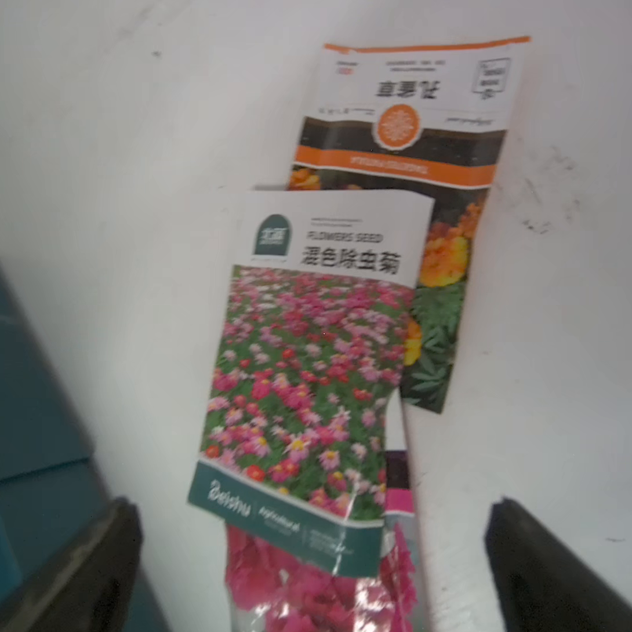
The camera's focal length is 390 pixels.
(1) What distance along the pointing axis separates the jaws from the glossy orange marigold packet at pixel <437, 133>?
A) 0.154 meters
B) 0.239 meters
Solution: A
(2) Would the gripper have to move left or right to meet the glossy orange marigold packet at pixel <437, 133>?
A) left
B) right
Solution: B
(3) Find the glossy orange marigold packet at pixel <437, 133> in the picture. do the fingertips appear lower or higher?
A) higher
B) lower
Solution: B
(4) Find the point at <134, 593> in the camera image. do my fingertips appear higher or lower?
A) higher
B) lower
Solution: A
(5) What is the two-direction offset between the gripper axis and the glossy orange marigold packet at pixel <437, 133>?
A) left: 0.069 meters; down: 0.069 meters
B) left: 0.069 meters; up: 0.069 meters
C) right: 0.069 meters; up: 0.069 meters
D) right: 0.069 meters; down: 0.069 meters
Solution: C
